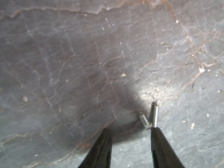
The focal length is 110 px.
[request] Where does the longer screw at [155, 116] sit laterally compared with the fingertips?
Options: 1 in left | 1 in right
[reply] 1 in right
[request] Is it a move to the right to line the TCP up with the short screw at [143, 120]?
Options: No | Yes
[reply] Yes
[request] What is the depth value of the short screw at [143, 120]?
Options: 4 in | 7 in | 13 in | 23 in
[reply] 4 in
